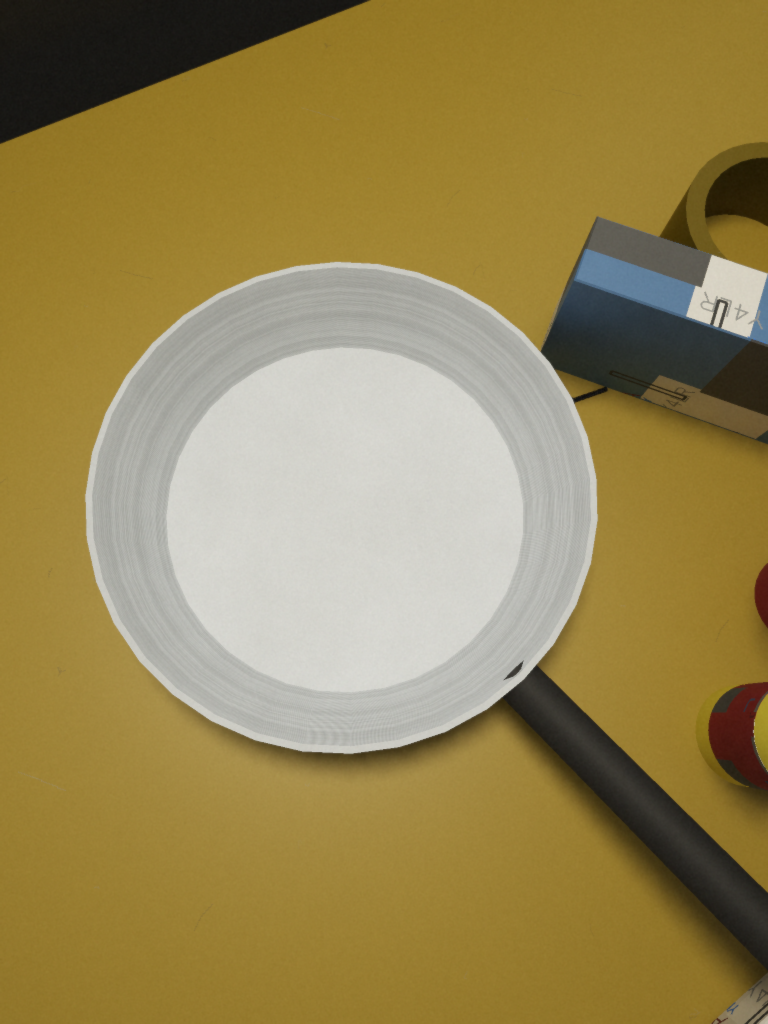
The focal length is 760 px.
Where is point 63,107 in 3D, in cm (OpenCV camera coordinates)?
(-21.7, -27.4, 51.7)

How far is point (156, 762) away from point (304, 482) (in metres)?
0.16

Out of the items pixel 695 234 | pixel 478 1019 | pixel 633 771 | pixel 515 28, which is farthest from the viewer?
pixel 515 28

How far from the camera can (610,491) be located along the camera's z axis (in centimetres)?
40.8

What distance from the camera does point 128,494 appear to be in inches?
14.76

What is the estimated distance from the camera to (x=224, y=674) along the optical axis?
360mm

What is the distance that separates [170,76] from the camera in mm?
535

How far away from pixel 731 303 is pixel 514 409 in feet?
0.37

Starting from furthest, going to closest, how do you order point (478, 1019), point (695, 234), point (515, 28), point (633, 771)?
point (515, 28) > point (695, 234) > point (478, 1019) > point (633, 771)

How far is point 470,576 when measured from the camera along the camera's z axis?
1.281 feet

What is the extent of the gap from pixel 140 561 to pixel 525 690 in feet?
0.63

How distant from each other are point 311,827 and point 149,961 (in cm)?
9.1

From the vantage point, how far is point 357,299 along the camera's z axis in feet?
1.32

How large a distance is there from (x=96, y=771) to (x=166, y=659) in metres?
0.07

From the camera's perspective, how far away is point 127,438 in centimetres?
37.5

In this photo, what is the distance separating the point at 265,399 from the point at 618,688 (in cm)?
23.7

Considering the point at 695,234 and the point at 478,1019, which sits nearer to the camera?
the point at 478,1019

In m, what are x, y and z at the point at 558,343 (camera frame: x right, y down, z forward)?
(0.091, -0.088, 0.400)

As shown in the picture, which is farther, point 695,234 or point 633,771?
point 695,234

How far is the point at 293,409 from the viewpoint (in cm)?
41.3

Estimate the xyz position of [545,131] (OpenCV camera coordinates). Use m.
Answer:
(0.099, -0.233, 0.468)

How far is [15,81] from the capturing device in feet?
1.59
